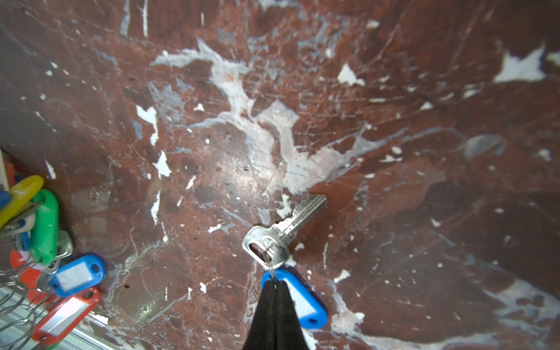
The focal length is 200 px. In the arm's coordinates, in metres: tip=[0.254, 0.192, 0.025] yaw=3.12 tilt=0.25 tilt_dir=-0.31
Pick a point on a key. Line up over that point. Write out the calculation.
Key: at (285, 234)
Spot straight below the gripper: (277, 264)
Gap right in the image ≈ 0.005 m
Gap up in the image ≈ 0.018 m
Image right, in the arm's axes = (cos(yaw), sin(yaw)) = (cos(3.12), sin(3.12)) = (-1.000, 0.022)
Image up, in the arm's axes = (-sin(yaw), cos(yaw)) = (-0.022, -1.000)
Move = gap right × image right + gap up × image up = 0.005 × (-1.000, 0.022) + 0.018 × (-0.022, -1.000) = (-0.005, -0.018) m
Goal = tip + move = (0.254, 0.192) + (-0.005, -0.018) = (0.249, 0.174) m
Distance to move = √((-0.005)² + (-0.018)²) = 0.019 m
Lined up to begin with (within 0.02 m)? 0.019 < 0.02, so yes
